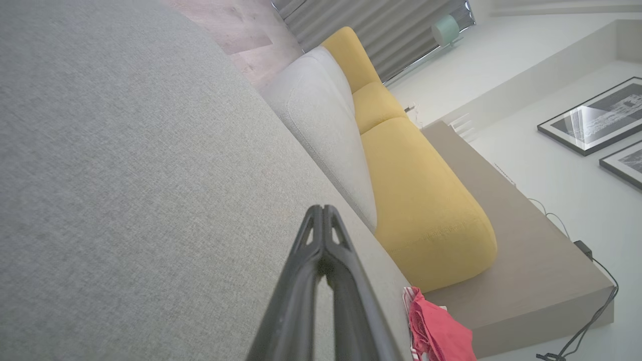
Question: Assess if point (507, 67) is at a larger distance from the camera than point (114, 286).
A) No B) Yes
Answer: B

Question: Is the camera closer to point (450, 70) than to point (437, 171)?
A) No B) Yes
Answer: A

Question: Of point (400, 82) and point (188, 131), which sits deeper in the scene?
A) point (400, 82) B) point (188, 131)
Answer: A

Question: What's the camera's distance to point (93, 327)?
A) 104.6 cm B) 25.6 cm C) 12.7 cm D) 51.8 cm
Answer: C

